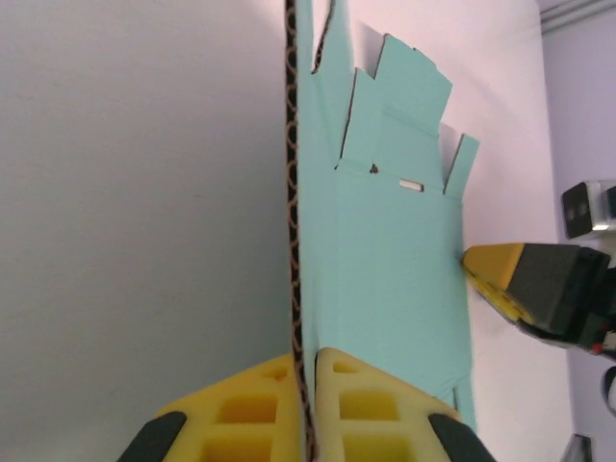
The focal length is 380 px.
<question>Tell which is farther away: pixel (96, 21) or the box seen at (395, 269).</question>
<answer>the box seen at (395, 269)</answer>
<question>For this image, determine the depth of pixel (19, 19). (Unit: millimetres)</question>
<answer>about 98 mm</answer>
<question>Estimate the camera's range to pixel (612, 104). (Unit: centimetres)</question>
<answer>about 62.6 cm</answer>
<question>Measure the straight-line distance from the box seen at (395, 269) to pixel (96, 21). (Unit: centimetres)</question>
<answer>about 18.5 cm</answer>
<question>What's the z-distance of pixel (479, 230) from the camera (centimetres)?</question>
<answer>about 34.8 cm</answer>
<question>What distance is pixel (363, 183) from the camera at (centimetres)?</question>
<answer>about 20.9 cm</answer>
